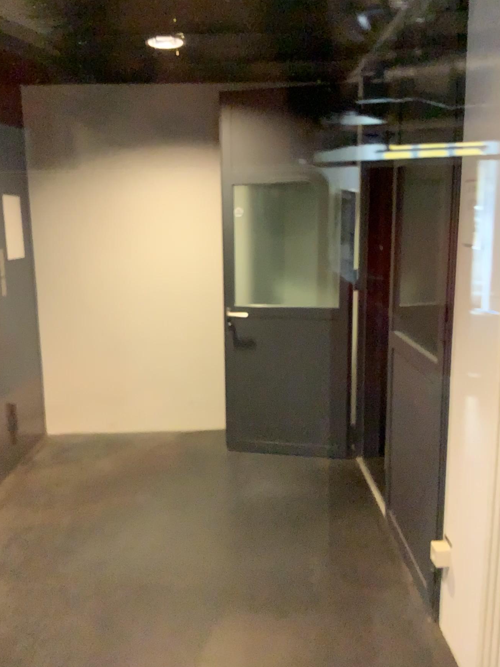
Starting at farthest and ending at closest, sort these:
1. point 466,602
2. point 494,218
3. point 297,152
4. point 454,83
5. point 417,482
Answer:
point 297,152
point 417,482
point 454,83
point 466,602
point 494,218

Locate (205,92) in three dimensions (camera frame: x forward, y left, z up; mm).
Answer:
(4390, 319, 1717)

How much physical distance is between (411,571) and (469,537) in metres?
0.82

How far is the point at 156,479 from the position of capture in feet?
12.7

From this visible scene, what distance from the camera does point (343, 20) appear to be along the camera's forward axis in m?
3.00

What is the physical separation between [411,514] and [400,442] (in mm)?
381

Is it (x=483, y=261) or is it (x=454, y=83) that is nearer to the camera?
(x=483, y=261)

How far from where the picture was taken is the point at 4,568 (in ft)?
9.66

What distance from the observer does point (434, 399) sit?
240 cm

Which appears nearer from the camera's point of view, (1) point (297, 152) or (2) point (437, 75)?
(2) point (437, 75)

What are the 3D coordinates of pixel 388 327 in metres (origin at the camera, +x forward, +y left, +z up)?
(3.23, -0.72, 0.03)

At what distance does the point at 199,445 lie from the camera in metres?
4.49

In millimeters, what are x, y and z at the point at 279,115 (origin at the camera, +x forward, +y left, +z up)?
(4093, -198, 1447)

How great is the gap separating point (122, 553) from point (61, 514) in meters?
0.62

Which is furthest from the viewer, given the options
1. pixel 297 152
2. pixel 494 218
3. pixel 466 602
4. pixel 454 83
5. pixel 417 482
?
pixel 297 152

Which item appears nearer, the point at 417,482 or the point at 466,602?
the point at 466,602

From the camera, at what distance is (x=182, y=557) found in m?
2.98

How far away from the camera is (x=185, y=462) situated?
13.7 feet

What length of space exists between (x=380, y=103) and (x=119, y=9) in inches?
52.7

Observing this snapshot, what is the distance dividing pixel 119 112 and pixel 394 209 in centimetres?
235

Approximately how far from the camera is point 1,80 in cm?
378

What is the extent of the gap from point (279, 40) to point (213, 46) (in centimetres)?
37

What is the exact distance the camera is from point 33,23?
2.98m
